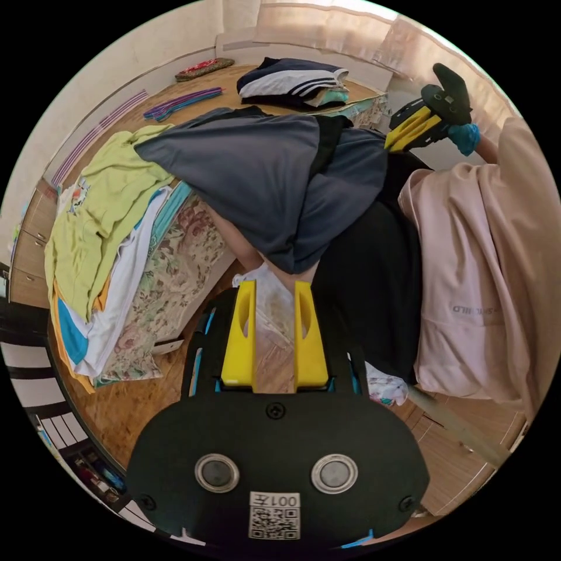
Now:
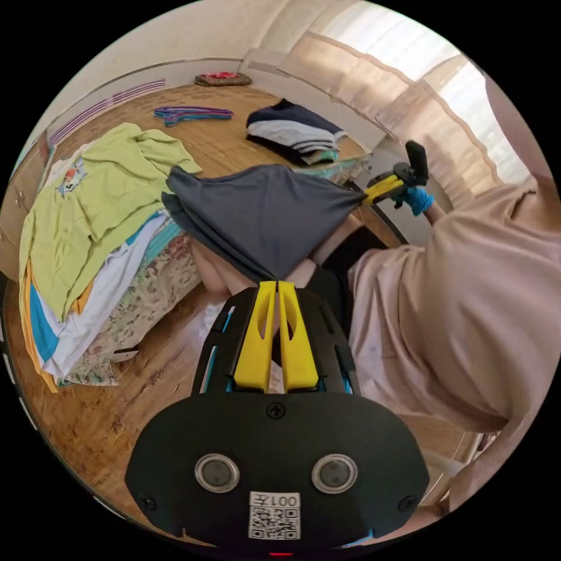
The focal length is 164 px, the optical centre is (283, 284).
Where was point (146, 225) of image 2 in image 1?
[150, 205]
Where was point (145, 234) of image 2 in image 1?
[150, 214]
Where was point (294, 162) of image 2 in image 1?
[299, 109]
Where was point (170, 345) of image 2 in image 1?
hidden
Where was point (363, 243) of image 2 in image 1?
[403, 165]
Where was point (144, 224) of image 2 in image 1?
[147, 205]
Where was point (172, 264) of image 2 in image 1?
[188, 240]
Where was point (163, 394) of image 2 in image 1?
hidden
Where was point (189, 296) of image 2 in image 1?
[226, 276]
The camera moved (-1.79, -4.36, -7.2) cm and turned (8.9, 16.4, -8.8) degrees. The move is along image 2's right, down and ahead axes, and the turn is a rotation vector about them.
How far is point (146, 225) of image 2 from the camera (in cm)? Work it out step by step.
Match in image 1: (150, 205)
Lens distortion: too large to triangulate
Estimated depth ~ 25.1 cm
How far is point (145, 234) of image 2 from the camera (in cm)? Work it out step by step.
Match in image 1: (150, 214)
Lens distortion: too large to triangulate
Estimated depth ~ 24.5 cm
